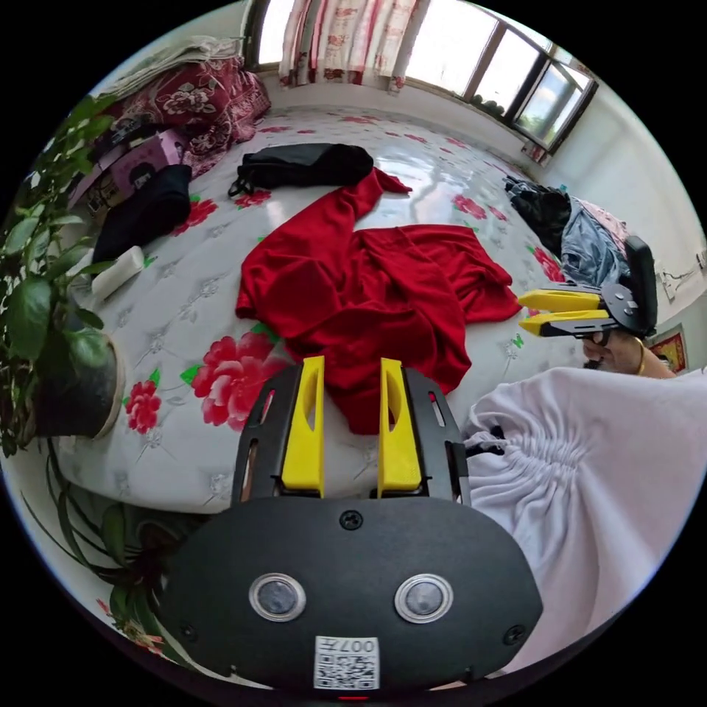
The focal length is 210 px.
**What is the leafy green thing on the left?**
It is a potted plant.

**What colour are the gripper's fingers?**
The gripper's fingers are yellow.

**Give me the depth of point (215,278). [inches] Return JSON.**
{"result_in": 9.9}

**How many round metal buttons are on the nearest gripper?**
Two buttons.

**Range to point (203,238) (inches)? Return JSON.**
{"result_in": 10.6}

